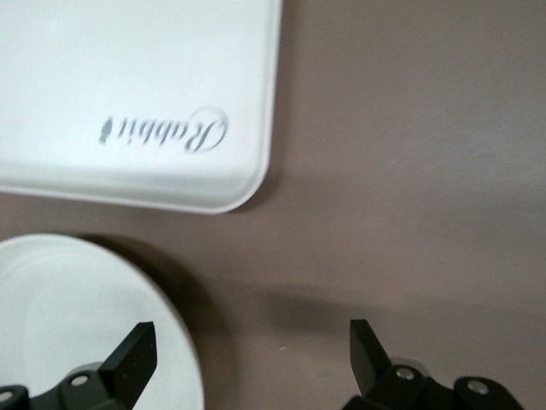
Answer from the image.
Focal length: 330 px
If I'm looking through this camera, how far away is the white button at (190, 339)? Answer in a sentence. No white button in view, so I can't say.
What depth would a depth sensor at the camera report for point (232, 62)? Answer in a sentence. Looking through the camera, point (232, 62) is about 19.6 centimeters away.
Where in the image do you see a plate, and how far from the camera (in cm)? (78, 325), 23.5 centimeters
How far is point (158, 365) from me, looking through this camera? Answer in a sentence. Point (158, 365) sits 22.6 centimeters from the camera.
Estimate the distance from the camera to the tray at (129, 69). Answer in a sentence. The tray at (129, 69) sits 20.8 centimeters from the camera.
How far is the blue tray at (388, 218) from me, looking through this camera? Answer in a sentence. I don't see a blue tray.
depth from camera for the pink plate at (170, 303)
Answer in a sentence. I don't see a pink plate.
